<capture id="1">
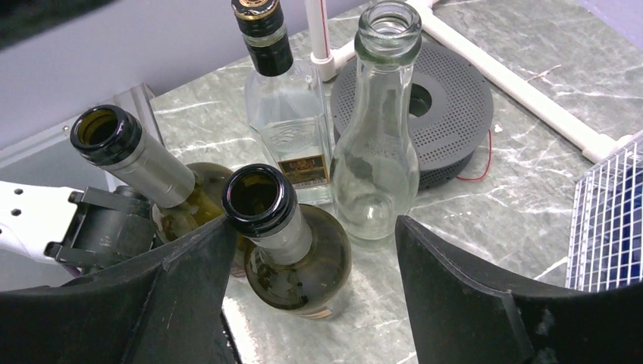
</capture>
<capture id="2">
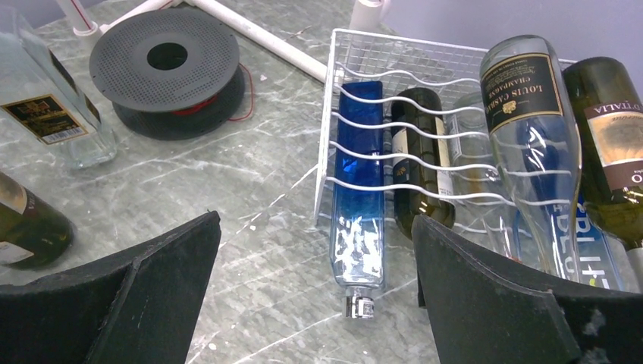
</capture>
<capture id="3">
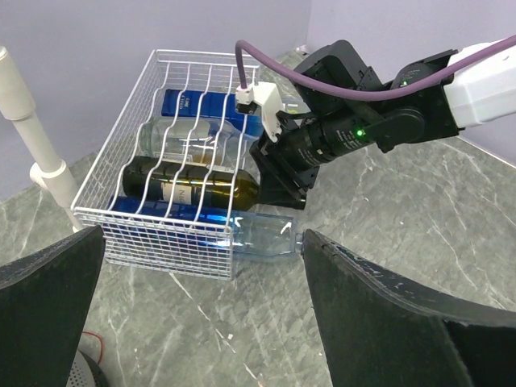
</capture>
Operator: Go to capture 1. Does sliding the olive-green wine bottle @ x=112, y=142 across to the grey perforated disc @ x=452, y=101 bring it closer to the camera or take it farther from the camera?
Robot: farther
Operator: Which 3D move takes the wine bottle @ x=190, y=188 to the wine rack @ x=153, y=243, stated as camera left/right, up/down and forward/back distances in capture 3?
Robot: left by 4.6 centimeters, then down by 7.3 centimeters, then back by 4.4 centimeters
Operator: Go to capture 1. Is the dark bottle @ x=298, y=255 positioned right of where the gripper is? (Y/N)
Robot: N
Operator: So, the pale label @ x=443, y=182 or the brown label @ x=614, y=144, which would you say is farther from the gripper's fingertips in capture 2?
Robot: the brown label
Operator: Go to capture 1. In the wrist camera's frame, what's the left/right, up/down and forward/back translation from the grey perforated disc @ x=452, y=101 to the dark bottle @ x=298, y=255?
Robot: left by 17.0 centimeters, then down by 13.8 centimeters, then back by 22.1 centimeters
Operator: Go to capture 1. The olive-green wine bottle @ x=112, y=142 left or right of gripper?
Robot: left
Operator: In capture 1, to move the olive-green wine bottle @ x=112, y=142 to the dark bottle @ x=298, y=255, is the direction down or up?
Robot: down
